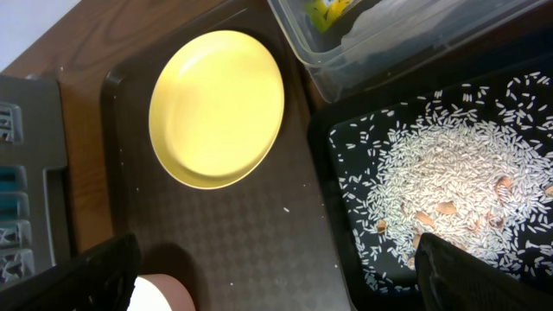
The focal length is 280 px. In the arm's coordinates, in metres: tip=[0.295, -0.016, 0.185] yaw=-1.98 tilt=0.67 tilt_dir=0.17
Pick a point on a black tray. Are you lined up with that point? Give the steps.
Black tray: pixel (423, 82)
Where the gripper would land if lowered straight down: (353, 212)
Gap right in the picture ≈ 0.065 m
Gap up in the picture ≈ 0.119 m
Picture right, in the arm's axes = (cos(yaw), sin(yaw)) = (cos(-1.98), sin(-1.98)) = (-0.398, -0.917)
Picture up, in the arm's axes = (-sin(yaw), cos(yaw)) = (0.917, -0.398)
Move = gap right * picture right + gap up * picture up = 0.065 * (-0.398, -0.917) + 0.119 * (0.917, -0.398) = (0.083, -0.107) m
New position = tip + move = (0.295, -0.016) + (0.083, -0.107) = (0.378, -0.123) m
Length of the move = sqrt(0.083^2 + (-0.107)^2) = 0.135 m
Lined up (within 0.02 m)? 0.135 >= 0.02, so no
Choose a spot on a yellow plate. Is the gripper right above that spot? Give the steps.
Yellow plate: pixel (218, 103)
Where the gripper would land if lowered straight down: (353, 212)
Gap right in the picture ≈ -0.154 m
Gap up in the picture ≈ 0.123 m
Picture right, in the arm's axes = (cos(yaw), sin(yaw)) = (cos(-1.98), sin(-1.98)) = (-0.398, -0.917)
Picture up, in the arm's axes = (-sin(yaw), cos(yaw)) = (0.917, -0.398)
Move = gap right * picture right + gap up * picture up = -0.154 * (-0.398, -0.917) + 0.123 * (0.917, -0.398) = (0.174, 0.092) m
New position = tip + move = (0.295, -0.016) + (0.174, 0.092) = (0.469, 0.076) m
Length of the move = sqrt(0.174^2 + 0.092^2) = 0.197 m
Lined up (within 0.02 m)? 0.197 >= 0.02, so no
